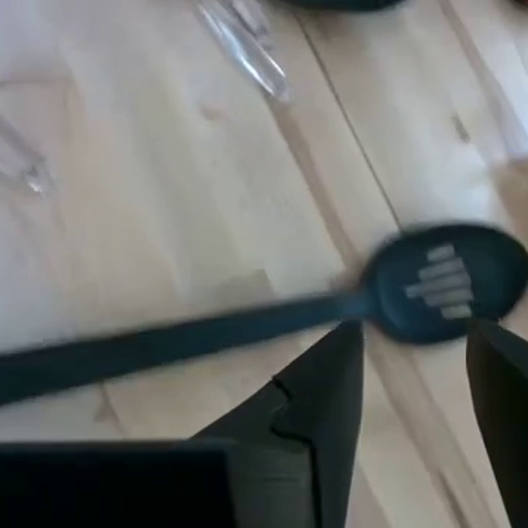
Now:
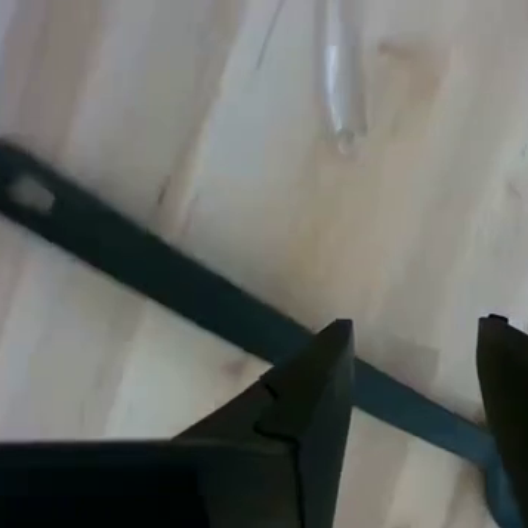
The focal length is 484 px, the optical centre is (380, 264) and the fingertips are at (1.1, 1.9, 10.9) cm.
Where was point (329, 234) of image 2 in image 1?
[85, 255]
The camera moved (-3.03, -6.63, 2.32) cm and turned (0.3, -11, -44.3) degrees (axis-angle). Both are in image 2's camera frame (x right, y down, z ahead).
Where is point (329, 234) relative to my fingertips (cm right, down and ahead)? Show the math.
Same point in image 1: (85, 255)
Lens distortion: small
Corrected for the turn = (85, 255) rotated by (-0.3, 11, 44.3) degrees = (272, 103)
Disparity in y = 103 − 234 = -131 px
Pixels from centre = 103 − 264 = -161 px
Depth = (focal length × move down − pixels from centre × move ahead) / disparity = (484 × (-6.63) − (-161) × 2.32) / (-131) = (-3208.92 − (-373.52)) / (-131) = -2835.4 / (-131) = 21.6 cm
Right of the camera = (x − centre x) × depth / focal length = (329 − 380) × 21.6 / 484 = -2.3 cm
Down from the camera = (y − centre y) × depth / focal length = (234 − 264) × 21.6 / 484 = -1.3 cm
From the fingertips = (right, down, depth) − fingertips = (-2.3, -1.3, 21.6) − (1.1, 1.9, 10.9) = (-3.4, -3.2, 10.7) cm
Is that point where the fingertips would close? no
